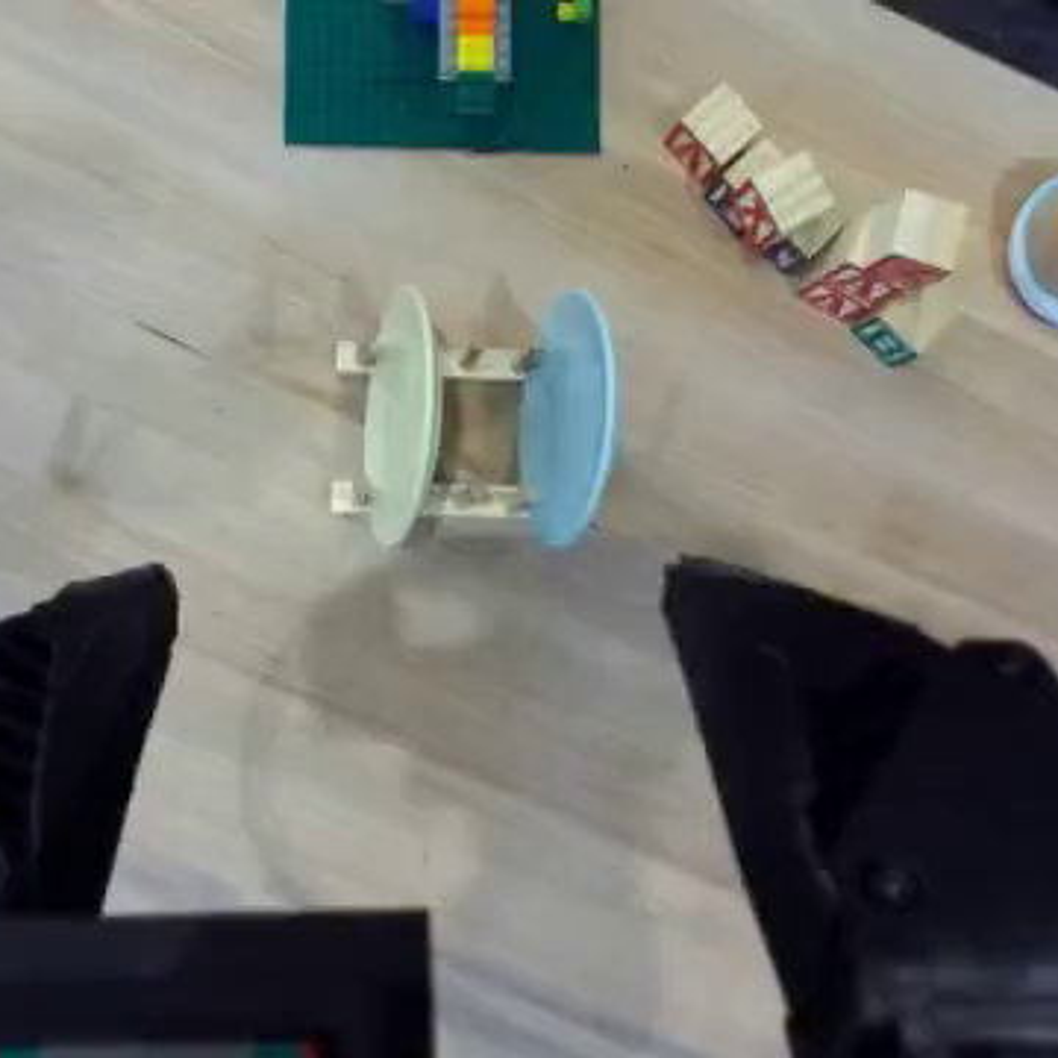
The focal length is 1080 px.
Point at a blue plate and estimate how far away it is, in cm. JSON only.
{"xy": [577, 412], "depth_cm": 46.3}
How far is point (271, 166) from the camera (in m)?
0.537
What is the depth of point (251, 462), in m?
0.528
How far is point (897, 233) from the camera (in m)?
0.464
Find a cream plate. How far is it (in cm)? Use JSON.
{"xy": [398, 412], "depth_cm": 47.4}
